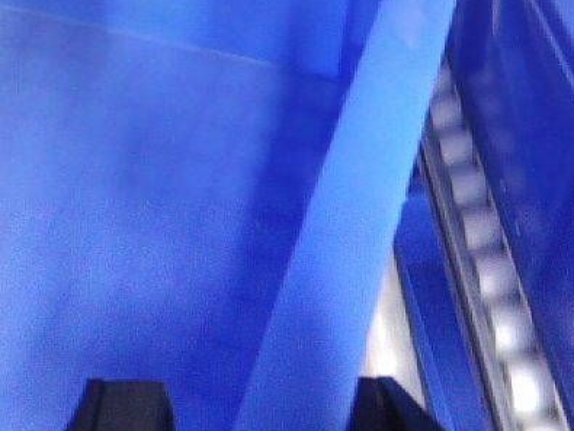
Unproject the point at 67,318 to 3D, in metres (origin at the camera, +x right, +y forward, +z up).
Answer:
(-0.089, 0.285, -0.042)

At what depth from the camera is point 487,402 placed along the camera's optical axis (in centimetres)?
40.4

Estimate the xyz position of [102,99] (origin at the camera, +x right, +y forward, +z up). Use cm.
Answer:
(-9.1, 35.0, 5.8)

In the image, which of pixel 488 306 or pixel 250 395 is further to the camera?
pixel 488 306

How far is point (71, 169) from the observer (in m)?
0.328

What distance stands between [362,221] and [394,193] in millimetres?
14

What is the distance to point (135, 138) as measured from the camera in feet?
1.088

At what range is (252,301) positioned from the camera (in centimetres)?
32.5

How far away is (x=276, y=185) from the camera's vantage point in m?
0.349

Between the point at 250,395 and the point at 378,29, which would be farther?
the point at 378,29

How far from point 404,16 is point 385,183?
0.062m

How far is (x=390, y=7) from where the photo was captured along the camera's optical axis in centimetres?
19.0

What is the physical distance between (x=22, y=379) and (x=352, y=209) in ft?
0.615

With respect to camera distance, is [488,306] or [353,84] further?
[488,306]

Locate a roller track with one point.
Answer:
(494, 344)

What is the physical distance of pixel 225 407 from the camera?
30.5 centimetres

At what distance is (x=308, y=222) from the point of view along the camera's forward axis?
0.143 metres

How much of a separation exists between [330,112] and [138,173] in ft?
0.402
